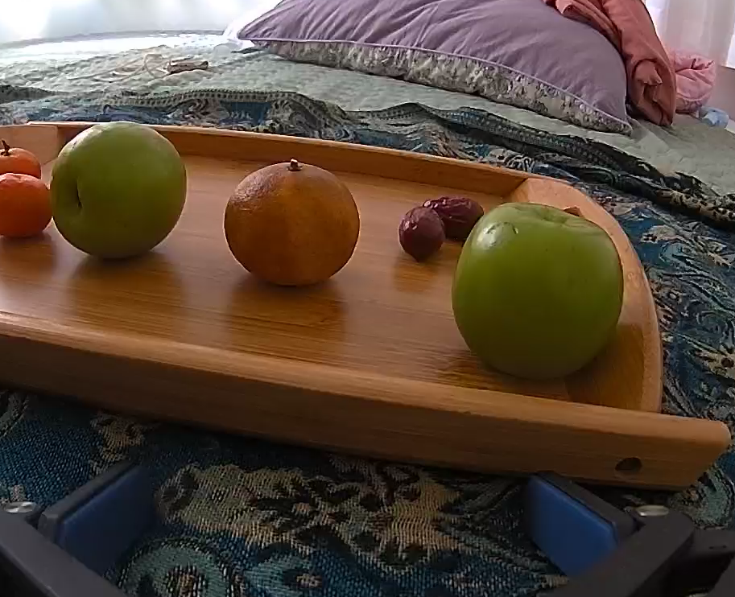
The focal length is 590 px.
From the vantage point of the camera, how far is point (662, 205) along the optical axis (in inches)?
18.02

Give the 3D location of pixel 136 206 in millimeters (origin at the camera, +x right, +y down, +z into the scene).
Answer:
(-89, -36, 219)

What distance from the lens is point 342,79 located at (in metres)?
0.85

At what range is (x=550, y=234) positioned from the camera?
0.589ft

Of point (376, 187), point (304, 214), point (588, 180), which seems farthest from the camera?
point (588, 180)

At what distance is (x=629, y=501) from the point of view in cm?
16.0

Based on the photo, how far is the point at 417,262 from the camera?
0.27 m

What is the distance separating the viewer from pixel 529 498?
13.8cm

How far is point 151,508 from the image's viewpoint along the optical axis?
132 mm

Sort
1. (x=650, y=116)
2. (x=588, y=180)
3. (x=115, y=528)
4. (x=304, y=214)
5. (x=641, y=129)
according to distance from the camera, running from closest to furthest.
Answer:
(x=115, y=528), (x=304, y=214), (x=588, y=180), (x=641, y=129), (x=650, y=116)

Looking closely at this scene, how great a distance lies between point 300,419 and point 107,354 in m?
0.06

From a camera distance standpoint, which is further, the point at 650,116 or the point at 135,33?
the point at 135,33

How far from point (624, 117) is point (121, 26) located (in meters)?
1.51

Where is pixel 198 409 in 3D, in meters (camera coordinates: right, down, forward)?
(-0.047, 0.031, 0.161)

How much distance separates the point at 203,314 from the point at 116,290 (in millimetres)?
39

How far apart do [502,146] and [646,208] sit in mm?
160

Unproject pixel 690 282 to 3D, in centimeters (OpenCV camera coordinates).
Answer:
(18.1, -1.1, 30.3)

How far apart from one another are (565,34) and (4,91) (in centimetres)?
80.1

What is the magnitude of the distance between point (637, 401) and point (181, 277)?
17.5 centimetres

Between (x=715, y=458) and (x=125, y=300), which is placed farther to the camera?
(x=125, y=300)

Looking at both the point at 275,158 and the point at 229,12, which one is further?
the point at 229,12

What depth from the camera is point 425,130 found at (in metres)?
0.53

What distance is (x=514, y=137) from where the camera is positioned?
51.4cm
